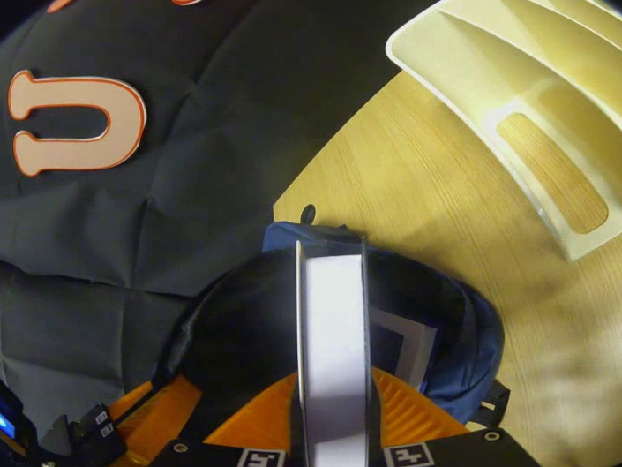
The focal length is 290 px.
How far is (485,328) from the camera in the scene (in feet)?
0.699

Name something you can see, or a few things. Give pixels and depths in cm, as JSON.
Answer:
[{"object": "book", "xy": [332, 353], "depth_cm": 11.8}]

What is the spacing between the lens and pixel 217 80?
361 millimetres

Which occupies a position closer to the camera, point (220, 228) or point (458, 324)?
point (458, 324)

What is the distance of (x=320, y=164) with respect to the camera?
0.544 m

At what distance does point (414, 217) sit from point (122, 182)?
48.7cm

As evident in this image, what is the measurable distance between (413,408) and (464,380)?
170 millimetres

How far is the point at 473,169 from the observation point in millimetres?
278

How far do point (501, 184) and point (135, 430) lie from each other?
0.399m

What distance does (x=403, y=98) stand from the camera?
1.289 ft

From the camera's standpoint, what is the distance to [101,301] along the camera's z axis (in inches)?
20.80

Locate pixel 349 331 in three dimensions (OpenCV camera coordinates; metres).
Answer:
(0.018, 0.051, 0.123)

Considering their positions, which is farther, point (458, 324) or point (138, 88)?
point (138, 88)

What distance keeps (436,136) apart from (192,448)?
0.408 metres

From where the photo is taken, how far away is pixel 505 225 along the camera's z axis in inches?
9.29

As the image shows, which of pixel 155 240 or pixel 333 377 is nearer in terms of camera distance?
pixel 333 377

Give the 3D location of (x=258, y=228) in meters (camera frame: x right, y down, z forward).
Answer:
(-0.117, -0.014, 0.627)

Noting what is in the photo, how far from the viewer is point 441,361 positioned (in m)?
0.227
